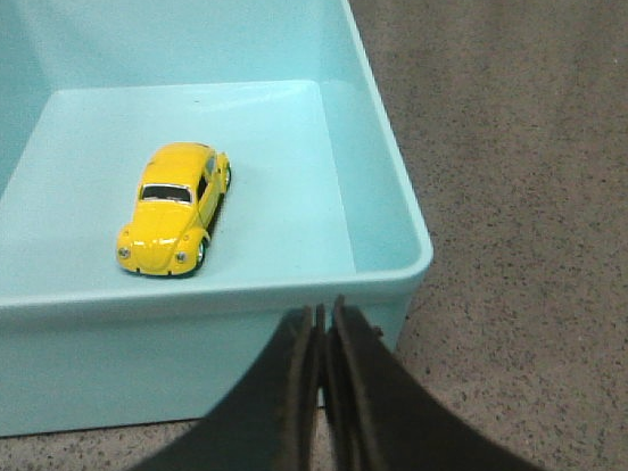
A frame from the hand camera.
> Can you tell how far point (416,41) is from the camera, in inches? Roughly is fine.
21 inches.
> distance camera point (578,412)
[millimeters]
262 millimeters.
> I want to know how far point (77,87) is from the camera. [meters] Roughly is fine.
0.45 meters.
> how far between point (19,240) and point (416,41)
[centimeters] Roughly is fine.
38 centimeters.
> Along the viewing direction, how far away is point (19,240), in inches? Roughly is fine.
13 inches.
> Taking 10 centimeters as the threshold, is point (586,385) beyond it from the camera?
Yes.
